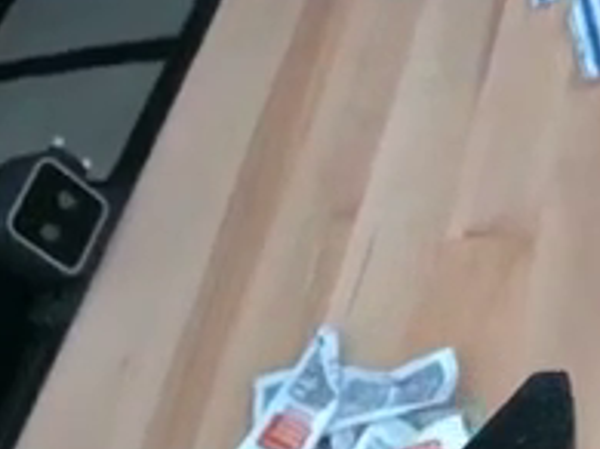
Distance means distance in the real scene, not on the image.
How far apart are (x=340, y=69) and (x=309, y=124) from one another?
0.119ft

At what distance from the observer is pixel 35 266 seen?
50.1cm

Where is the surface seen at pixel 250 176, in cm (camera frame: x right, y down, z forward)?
(-2.1, -2.3, 50.7)

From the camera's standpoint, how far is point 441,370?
370 millimetres

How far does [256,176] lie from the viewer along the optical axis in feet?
1.655

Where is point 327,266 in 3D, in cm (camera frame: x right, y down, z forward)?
(1.4, 1.8, 44.7)

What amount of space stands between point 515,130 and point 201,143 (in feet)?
0.578

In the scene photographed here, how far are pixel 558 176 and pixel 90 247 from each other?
0.765 feet

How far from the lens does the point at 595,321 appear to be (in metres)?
0.359

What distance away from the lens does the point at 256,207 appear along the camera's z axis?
0.491 metres

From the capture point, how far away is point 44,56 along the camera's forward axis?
2.497 metres

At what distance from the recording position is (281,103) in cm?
52.7

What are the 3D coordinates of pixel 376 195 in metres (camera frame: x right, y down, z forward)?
(0.035, -0.013, 0.456)

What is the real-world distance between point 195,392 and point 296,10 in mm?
229

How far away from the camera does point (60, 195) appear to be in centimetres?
51.0

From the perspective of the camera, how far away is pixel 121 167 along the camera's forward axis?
563mm
